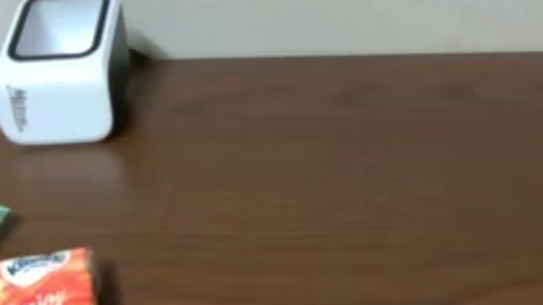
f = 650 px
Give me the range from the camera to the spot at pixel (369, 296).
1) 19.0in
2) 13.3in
2
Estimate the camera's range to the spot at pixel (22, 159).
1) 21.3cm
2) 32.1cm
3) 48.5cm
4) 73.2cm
3
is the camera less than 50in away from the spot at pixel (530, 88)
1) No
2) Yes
2
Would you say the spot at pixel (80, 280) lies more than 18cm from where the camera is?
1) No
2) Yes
2
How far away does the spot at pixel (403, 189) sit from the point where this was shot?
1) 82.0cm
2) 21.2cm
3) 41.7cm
3
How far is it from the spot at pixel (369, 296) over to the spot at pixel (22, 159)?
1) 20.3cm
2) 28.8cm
2
